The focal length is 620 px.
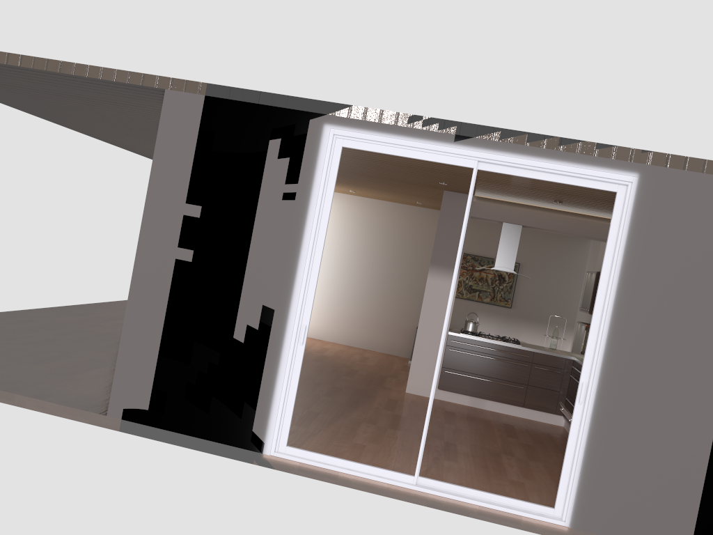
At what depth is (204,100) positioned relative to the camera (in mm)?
4935

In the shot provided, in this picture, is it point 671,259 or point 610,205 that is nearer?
point 671,259

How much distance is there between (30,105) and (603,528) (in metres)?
7.48

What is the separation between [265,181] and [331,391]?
335 centimetres

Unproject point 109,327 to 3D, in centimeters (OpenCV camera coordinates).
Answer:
(-349, 85, 873)

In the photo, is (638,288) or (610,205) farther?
(610,205)

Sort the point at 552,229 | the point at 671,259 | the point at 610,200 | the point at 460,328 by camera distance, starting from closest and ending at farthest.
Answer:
the point at 671,259
the point at 610,200
the point at 552,229
the point at 460,328

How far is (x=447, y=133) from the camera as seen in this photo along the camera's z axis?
15.3 ft

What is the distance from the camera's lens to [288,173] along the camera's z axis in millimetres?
4834

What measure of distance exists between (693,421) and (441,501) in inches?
74.6

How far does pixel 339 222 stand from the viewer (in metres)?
11.3

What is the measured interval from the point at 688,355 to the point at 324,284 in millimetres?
7499

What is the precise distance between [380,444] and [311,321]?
5.77 metres

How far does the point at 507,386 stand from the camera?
7.87 metres

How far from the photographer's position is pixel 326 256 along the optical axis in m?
11.3

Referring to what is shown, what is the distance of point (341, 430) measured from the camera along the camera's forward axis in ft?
19.2

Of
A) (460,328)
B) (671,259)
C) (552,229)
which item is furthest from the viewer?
(460,328)

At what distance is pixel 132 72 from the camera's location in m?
5.02

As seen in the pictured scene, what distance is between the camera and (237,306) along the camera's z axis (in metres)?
4.89

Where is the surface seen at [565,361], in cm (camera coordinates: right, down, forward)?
(262, 119, 777)

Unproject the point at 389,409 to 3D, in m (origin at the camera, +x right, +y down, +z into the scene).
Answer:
(0.38, 1.62, 7.03)

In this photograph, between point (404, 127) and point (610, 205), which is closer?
point (404, 127)

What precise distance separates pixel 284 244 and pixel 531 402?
14.8ft
